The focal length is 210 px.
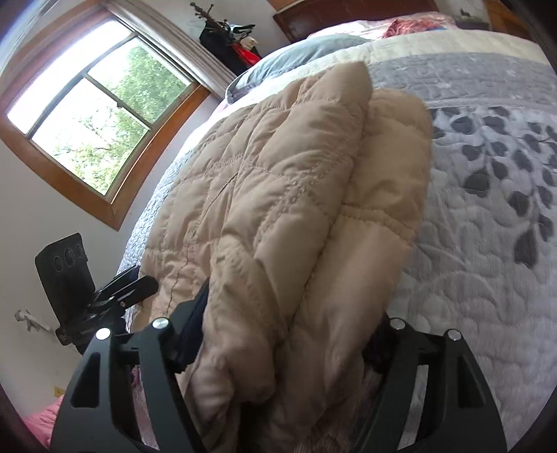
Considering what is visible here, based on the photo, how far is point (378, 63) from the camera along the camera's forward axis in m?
0.25

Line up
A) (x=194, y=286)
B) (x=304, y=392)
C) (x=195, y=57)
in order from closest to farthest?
(x=304, y=392), (x=194, y=286), (x=195, y=57)

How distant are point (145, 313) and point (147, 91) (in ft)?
6.52

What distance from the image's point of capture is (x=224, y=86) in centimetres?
158.3

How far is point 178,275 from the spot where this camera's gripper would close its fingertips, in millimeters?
70

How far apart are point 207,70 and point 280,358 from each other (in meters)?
2.10

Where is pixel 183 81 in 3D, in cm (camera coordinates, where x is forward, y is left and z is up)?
(152.5, 91.6, 141.6)

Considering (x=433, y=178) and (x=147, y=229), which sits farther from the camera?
(x=147, y=229)

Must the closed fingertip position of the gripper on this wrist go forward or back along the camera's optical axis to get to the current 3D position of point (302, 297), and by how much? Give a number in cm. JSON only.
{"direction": "back", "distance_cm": 4.7}

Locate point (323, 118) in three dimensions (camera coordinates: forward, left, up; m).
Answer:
(0.090, -0.021, 0.052)

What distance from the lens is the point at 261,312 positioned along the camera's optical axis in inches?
2.93

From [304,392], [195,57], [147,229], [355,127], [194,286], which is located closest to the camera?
[304,392]

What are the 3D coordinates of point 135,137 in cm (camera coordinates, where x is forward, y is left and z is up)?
(127.2, 112.3, 71.3)

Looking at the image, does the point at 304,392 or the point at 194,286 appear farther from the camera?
the point at 194,286

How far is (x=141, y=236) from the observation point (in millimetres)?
556

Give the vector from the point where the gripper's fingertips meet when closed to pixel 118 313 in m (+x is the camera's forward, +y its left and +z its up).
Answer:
(0.011, 0.145, -0.039)

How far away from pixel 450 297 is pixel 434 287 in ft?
0.04

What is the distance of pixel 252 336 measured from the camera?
0.228 ft

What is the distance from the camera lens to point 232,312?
0.242 ft

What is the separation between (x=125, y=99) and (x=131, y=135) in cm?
35.4

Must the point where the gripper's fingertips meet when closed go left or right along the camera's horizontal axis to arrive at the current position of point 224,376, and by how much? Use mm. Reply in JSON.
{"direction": "left", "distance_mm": 22}

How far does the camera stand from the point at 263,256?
77mm

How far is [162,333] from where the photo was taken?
6.6 centimetres

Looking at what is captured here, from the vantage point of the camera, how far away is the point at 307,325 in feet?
0.25

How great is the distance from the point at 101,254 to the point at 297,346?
1.54m

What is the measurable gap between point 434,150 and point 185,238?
213 millimetres

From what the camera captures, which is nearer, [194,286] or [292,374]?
[292,374]
